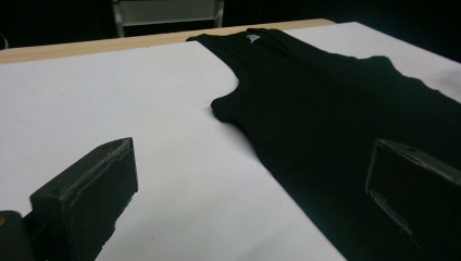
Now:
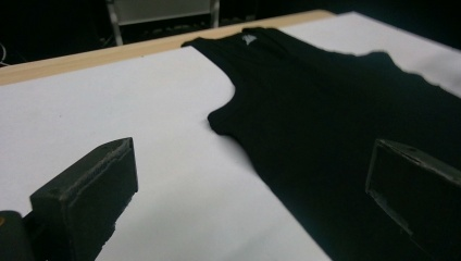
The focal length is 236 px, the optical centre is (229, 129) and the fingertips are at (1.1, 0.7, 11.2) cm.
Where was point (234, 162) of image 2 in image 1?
[236, 148]
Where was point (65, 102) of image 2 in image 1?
[68, 83]
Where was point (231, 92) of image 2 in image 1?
[234, 84]
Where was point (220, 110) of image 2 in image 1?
[223, 99]
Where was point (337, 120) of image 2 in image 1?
[338, 115]
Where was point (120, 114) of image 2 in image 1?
[123, 97]
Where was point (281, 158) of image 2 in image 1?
[283, 146]
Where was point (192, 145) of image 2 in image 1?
[195, 130]
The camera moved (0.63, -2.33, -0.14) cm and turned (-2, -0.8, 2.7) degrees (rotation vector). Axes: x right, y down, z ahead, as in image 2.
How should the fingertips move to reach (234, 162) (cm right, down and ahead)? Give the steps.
Match in image 1: (236, 148)
Lens distortion: small
With the camera's turn undone = (236, 148) rotated by (2, 0.8, -2.7) degrees = (240, 139)
Disparity in y = 139 − 162 = -23 px
Pixels from centre = 139 − 129 = 10 px
Depth = (focal length × move down − pixels from centre × move ahead) ÷ disparity = (236 × (-2.33) − 10 × (-0.14)) ÷ (-23) = (-549.88 − (-1.4)) ÷ (-23) = -548.48 ÷ (-23) = 23.8 cm
Right of the camera = (x − centre x) × depth ÷ focal length = (234 − 229) × 23.8 ÷ 236 = 0.5 cm
Down from the camera = (y − centre y) × depth ÷ focal length = (162 − 129) × 23.8 ÷ 236 = 3.3 cm
Offset = (right, down, depth) − fingertips = (0.5, 3.3, 23.8) − (1.1, 0.7, 11.2) = (-0.6, 2.6, 12.6) cm
Between the fingers? no
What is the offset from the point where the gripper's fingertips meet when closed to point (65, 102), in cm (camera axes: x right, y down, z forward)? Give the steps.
Match in image 1: (68, 83)
Lens distortion: small
With the camera's turn undone = (68, 83) rotated by (2, 0.8, -2.7) degrees = (70, 82)
Disparity in y = 82 − 102 = -20 px
Pixels from centre = 82 − 129 = -47 px
Depth = (focal length × move down − pixels from centre × move ahead) ÷ disparity = (236 × (-2.33) − (-47) × (-0.14)) ÷ (-20) = (-549.88 − 6.58) ÷ (-20) = -556.46 ÷ (-20) = 27.8 cm
Right of the camera = (x − centre x) × depth ÷ focal length = (65 − 229) × 27.8 ÷ 236 = -19.3 cm
Down from the camera = (y − centre y) × depth ÷ focal length = (102 − 129) × 27.8 ÷ 236 = -3.2 cm
Offset = (right, down, depth) − fingertips = (-19.3, -3.2, 27.8) − (1.1, 0.7, 11.2) = (-20.4, -3.9, 16.6) cm
Between the fingers? no
